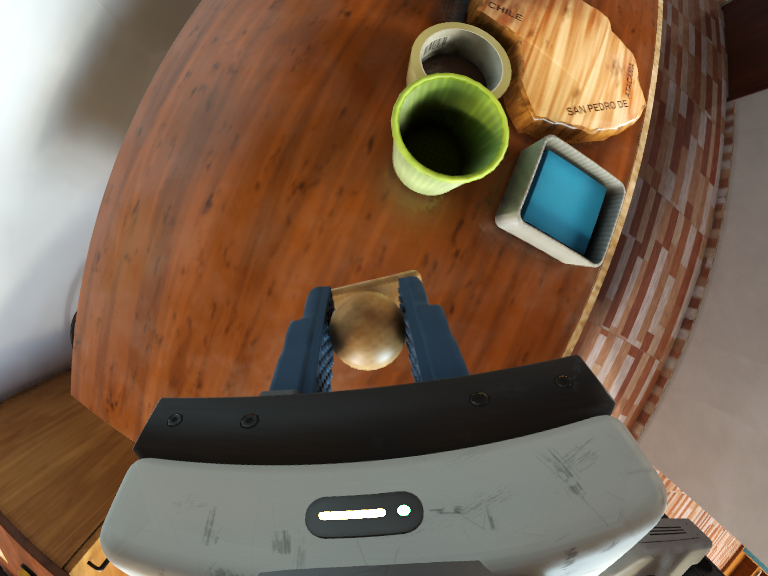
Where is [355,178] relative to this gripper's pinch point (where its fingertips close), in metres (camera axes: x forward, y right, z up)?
(0.152, -0.019, 0.110)

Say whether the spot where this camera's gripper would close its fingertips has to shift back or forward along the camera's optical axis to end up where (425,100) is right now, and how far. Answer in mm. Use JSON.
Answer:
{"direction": "forward", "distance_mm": 81}

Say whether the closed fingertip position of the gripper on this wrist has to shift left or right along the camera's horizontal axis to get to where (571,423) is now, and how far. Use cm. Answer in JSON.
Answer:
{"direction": "right", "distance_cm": 4.7}

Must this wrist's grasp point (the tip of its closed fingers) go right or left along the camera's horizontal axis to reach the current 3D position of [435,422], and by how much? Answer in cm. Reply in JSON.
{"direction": "right", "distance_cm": 1.9}

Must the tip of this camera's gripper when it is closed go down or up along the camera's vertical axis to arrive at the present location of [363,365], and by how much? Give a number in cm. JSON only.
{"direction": "down", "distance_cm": 2.4}

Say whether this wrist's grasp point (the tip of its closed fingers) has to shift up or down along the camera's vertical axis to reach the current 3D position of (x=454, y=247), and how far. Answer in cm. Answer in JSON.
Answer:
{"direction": "up", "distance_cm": 4.5}

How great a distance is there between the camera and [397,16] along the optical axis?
0.29 metres

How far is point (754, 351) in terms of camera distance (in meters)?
0.71

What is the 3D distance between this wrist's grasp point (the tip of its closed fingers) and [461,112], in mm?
194

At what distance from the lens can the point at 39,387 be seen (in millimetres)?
700

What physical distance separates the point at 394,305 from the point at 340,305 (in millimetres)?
21

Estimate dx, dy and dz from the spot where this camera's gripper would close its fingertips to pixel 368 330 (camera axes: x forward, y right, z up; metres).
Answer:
(-0.040, 0.003, -0.010)

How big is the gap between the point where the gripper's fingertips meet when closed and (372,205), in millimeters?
177

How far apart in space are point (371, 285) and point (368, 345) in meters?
0.06

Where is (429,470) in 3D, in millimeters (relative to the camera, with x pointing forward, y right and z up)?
(54, 8, -32)

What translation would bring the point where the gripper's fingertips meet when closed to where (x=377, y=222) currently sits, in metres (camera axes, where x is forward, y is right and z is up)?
(0.158, 0.002, 0.068)

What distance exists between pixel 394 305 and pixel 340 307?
0.02 metres

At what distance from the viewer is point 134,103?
0.77 metres

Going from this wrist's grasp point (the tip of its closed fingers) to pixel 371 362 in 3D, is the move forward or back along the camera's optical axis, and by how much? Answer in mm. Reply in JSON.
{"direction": "back", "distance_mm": 35}

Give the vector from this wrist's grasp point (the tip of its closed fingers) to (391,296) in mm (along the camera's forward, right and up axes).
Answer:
(19, 12, 1)
